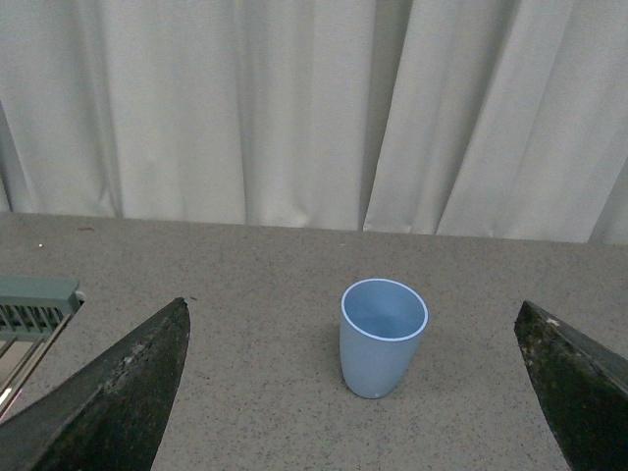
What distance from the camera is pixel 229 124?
1.858ft

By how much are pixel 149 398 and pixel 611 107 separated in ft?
2.228

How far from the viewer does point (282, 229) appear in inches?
25.57

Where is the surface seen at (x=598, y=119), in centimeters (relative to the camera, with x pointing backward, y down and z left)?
(-54.9, -17.4, -40.3)

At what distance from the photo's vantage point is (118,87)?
0.541m

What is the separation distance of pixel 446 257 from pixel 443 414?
27.7 cm

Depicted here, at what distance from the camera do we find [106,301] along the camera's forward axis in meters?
0.491

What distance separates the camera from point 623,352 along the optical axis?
46.6 centimetres

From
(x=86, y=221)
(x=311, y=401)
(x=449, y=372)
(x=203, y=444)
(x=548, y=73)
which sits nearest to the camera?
(x=203, y=444)

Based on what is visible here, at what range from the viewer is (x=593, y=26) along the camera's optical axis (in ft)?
1.611

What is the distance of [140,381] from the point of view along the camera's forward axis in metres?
0.075

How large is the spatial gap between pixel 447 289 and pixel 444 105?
26.0 centimetres

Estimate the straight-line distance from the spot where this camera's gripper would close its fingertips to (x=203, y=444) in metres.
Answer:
0.313

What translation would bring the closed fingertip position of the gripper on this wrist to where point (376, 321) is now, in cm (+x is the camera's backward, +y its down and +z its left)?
(-30.8, 6.5, -5.5)

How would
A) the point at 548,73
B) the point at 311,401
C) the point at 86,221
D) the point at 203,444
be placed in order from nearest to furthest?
the point at 203,444 < the point at 311,401 < the point at 548,73 < the point at 86,221

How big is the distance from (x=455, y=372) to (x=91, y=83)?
61.4 cm

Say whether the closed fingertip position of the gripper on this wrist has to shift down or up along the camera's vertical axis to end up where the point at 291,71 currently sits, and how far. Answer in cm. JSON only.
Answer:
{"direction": "up", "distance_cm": 25.0}

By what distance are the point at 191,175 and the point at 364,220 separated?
0.945ft

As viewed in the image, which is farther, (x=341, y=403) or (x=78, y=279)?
(x=78, y=279)

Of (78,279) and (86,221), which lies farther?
(86,221)

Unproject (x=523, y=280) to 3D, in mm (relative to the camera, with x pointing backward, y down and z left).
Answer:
(-572, 56, -308)

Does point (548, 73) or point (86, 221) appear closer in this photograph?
point (548, 73)

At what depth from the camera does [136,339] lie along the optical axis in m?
0.080

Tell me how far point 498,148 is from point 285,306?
38.1 cm

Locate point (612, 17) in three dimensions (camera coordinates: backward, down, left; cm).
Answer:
(-48.4, -27.9, -37.2)

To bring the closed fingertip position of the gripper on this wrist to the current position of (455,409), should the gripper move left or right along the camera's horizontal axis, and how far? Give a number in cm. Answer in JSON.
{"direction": "right", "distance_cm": 13.2}

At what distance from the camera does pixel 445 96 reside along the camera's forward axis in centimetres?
54.5
